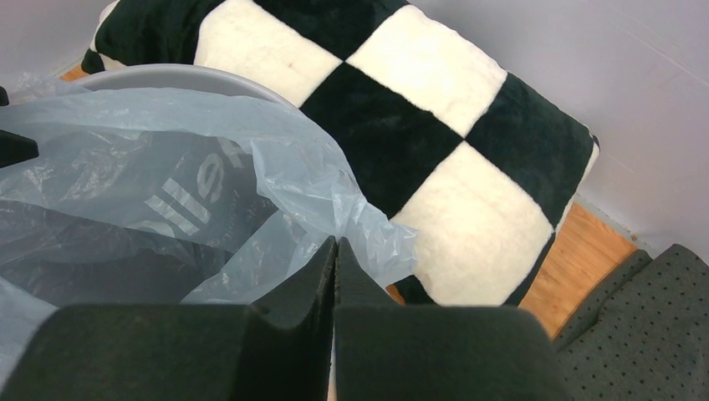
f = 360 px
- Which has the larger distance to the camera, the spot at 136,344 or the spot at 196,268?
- The spot at 196,268.
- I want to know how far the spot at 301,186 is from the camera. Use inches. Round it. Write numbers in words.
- Seven inches.
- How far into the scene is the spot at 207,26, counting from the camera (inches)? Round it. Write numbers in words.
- Fifteen inches.
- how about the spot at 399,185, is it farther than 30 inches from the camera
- No.
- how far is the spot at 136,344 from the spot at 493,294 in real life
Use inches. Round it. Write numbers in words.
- Fifteen inches.
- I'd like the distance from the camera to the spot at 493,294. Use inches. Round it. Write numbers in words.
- Fifteen inches.
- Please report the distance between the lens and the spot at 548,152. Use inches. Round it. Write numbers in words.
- Sixteen inches.
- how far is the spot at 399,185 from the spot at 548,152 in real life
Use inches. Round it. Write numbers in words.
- Seven inches.
